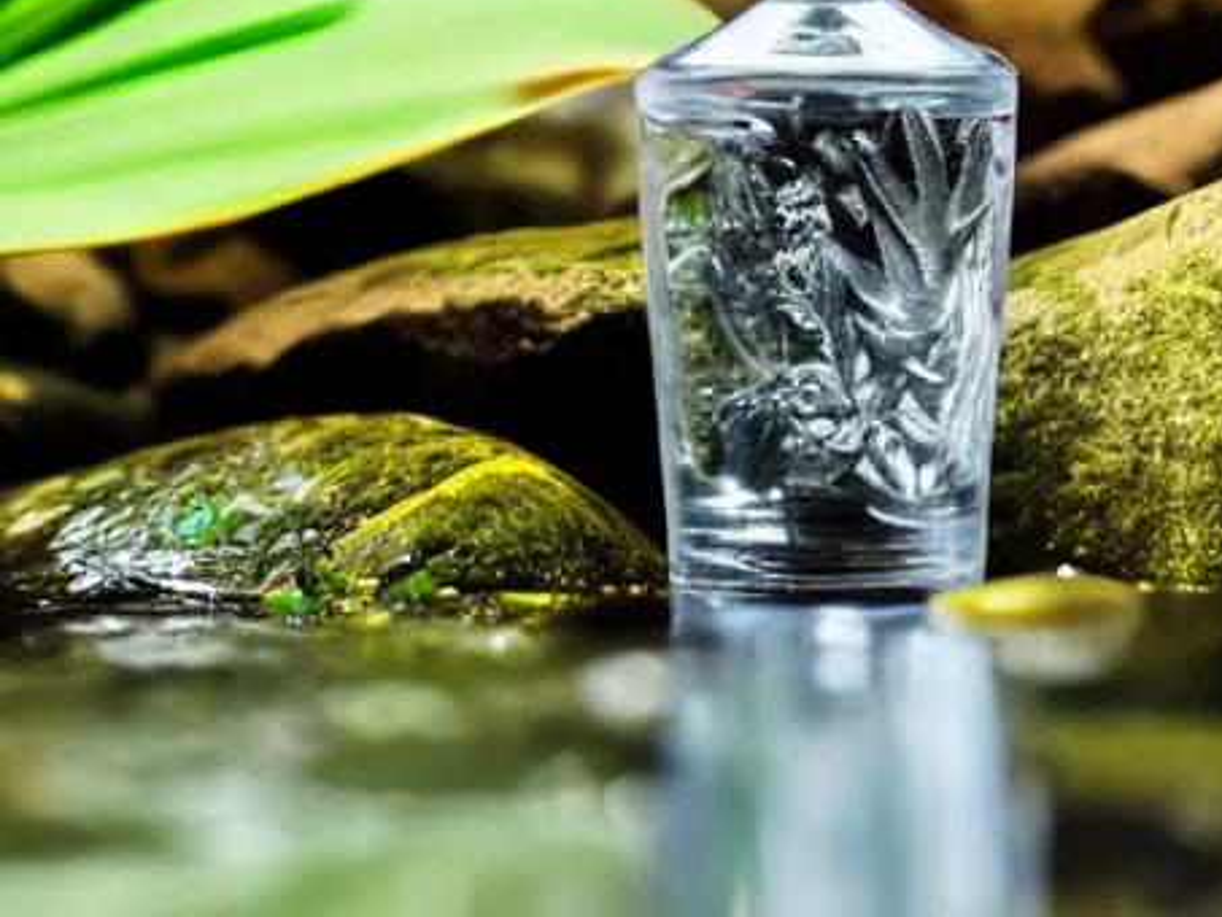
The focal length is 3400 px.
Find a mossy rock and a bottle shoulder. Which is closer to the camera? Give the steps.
Mossy rock: pixel (457, 349), depth ≈ 69.7 cm
Bottle shoulder: pixel (834, 60), depth ≈ 62.0 cm
Compare the depths: 62.0 < 69.7
Closer: bottle shoulder
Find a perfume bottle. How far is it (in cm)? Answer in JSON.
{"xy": [832, 209], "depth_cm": 62.6}
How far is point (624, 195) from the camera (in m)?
0.75
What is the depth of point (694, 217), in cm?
62.9
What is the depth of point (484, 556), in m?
0.64
